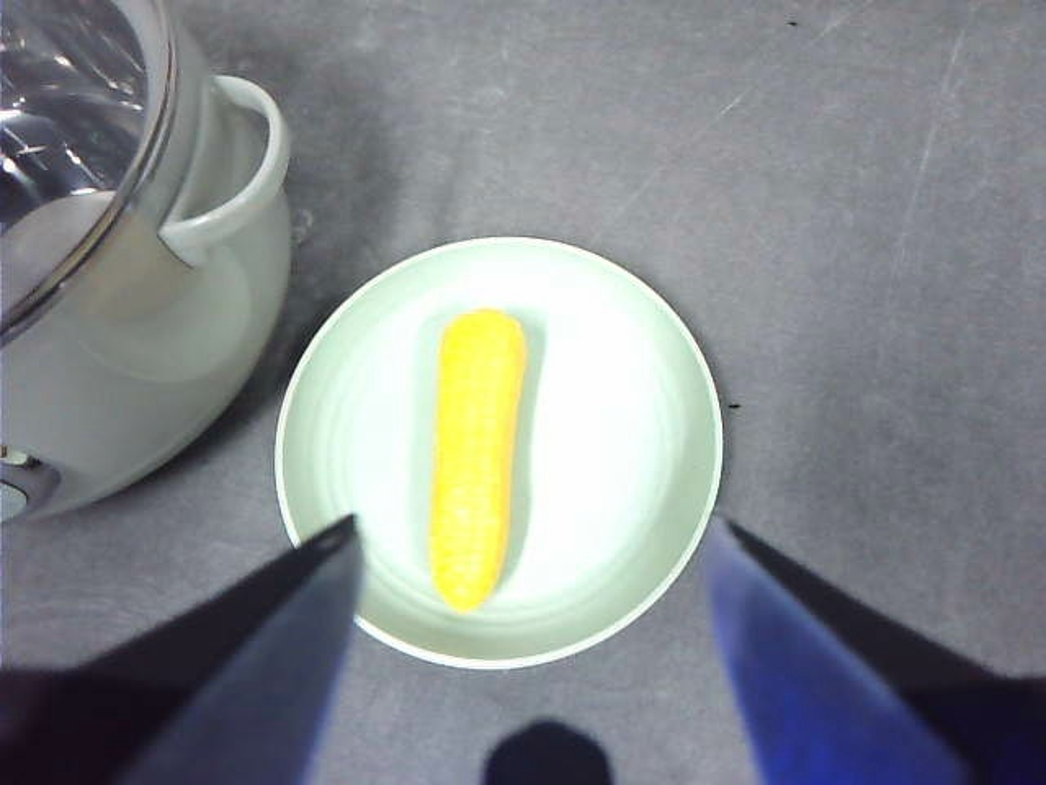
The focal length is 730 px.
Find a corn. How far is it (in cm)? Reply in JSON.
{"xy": [484, 342], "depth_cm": 33.0}
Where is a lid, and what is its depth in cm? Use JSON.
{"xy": [82, 61], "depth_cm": 35.0}
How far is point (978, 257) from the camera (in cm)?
37.7
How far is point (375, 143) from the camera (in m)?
0.423
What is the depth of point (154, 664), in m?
0.079
